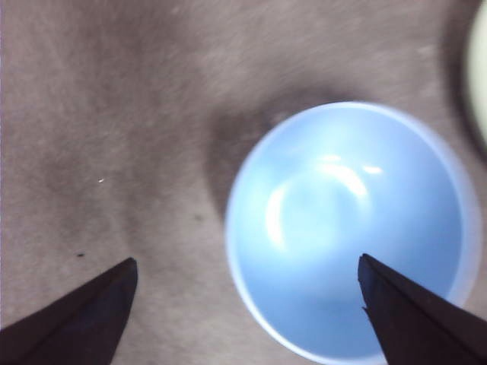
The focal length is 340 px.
Q1. How far back from the lens is the bowl at pixel (x=346, y=229) in millimetres? A rough figure will do. Leave out the unit.
A1. 229

Q2. Where is the bowl at pixel (x=346, y=229) left-right relative to the gripper fingers, and how far in millimetres? A rough figure will do.
A2. right by 63

